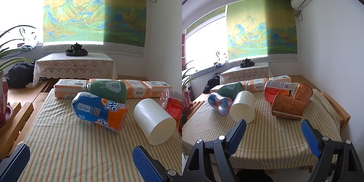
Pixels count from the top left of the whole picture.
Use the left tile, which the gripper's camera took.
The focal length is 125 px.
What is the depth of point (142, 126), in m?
0.244
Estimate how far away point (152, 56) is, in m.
1.456
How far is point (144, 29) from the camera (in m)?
1.355
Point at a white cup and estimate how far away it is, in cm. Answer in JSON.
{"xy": [153, 121], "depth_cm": 21.1}
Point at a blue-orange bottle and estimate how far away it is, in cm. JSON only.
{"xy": [99, 110], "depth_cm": 26.0}
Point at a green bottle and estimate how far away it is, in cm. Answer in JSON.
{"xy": [107, 90], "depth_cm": 32.3}
